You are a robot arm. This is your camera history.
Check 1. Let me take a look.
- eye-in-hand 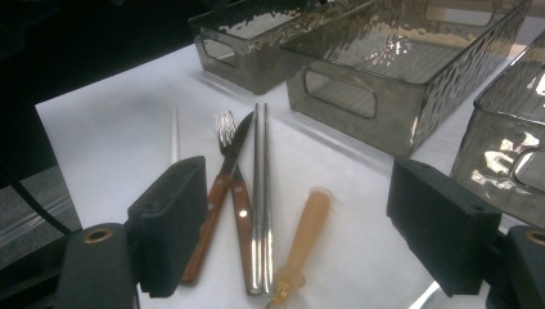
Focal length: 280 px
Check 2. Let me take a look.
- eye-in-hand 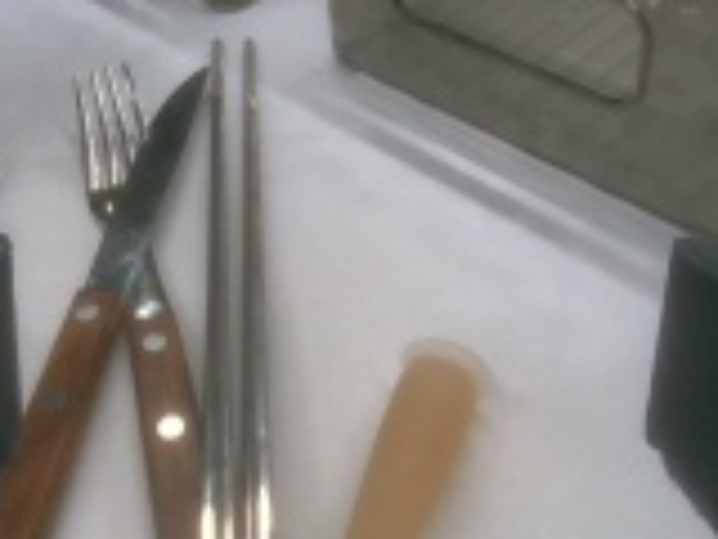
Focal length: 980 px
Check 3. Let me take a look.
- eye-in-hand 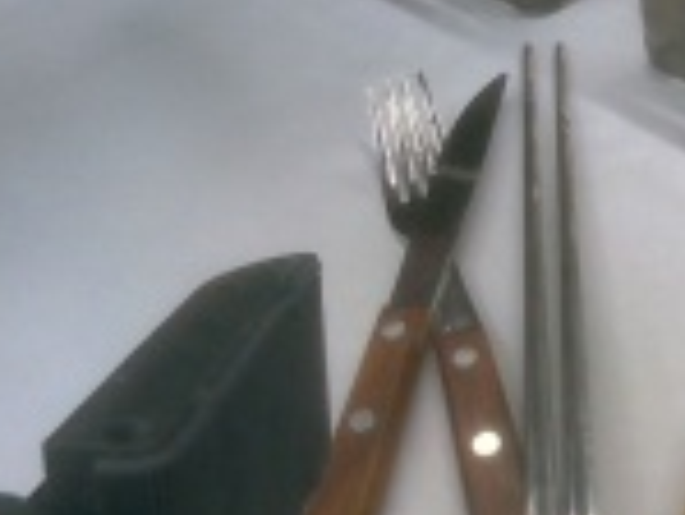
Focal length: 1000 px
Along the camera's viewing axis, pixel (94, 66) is 41.8 cm out.
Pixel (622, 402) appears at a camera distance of 22.6 cm.
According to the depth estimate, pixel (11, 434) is 27.8 cm from the camera.
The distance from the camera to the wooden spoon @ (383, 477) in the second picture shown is 21.4 cm.
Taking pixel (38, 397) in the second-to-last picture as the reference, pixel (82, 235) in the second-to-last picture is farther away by 5.6 cm.
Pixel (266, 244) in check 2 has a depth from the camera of 27.4 cm.
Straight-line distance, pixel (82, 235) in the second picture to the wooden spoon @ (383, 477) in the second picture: 12.1 cm.
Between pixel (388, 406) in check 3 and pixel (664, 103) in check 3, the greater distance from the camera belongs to pixel (664, 103) in check 3.
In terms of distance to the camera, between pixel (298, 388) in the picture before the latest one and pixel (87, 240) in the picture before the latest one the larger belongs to pixel (87, 240) in the picture before the latest one.
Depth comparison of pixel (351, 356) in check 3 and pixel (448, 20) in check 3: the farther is pixel (448, 20) in check 3.
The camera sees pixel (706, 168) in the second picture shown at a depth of 25.0 cm.
